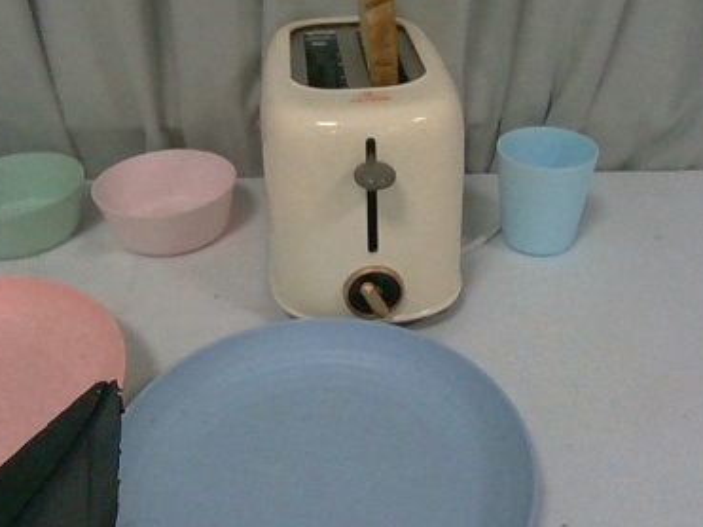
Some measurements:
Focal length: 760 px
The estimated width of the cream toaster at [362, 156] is 12.6 cm.
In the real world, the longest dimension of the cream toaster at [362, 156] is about 18.9 cm.
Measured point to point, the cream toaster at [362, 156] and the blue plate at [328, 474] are 18.2 cm apart.
